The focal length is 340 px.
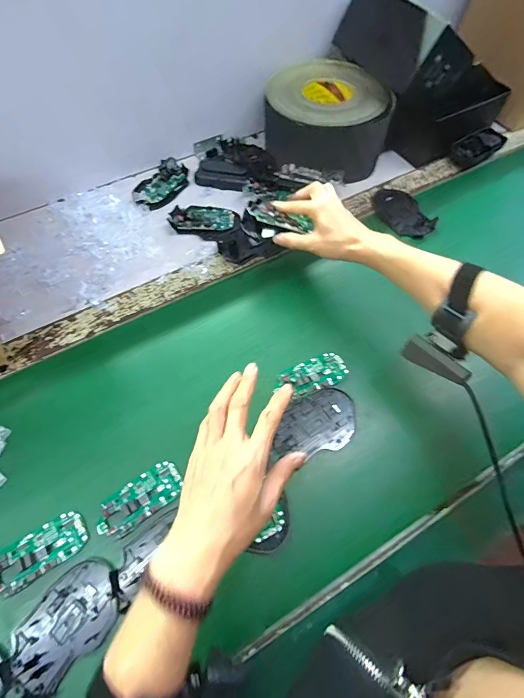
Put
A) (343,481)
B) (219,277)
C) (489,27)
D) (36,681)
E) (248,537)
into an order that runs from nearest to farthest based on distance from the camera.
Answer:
1. (248,537)
2. (36,681)
3. (343,481)
4. (219,277)
5. (489,27)

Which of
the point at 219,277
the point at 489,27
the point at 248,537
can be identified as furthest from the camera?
the point at 489,27

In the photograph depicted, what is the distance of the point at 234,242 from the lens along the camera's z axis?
52.4cm

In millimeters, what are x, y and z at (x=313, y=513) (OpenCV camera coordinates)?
(68, 217, 446)

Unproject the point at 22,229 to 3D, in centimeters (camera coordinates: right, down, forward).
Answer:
(-38.5, -19.2, 54.4)

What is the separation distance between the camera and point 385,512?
0.441 metres

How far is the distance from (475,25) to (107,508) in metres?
1.042

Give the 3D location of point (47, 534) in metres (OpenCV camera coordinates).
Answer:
(-0.227, 0.195, 0.357)

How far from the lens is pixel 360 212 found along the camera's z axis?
22.51 inches

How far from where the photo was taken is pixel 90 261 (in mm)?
519

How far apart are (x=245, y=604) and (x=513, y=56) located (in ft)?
3.324

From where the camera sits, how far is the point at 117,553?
1.150 ft

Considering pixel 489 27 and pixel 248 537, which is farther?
pixel 489 27

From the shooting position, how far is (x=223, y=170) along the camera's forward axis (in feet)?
1.910

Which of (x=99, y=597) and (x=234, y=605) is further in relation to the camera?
(x=234, y=605)

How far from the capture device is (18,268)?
51.0cm

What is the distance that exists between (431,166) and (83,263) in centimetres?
63.9

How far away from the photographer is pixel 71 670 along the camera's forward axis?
31.2 centimetres

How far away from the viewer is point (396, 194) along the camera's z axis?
0.589 meters

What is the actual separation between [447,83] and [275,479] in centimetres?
66.4

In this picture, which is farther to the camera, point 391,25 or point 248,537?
point 391,25

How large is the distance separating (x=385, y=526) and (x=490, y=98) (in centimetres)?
73.5

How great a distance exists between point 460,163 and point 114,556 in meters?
0.817
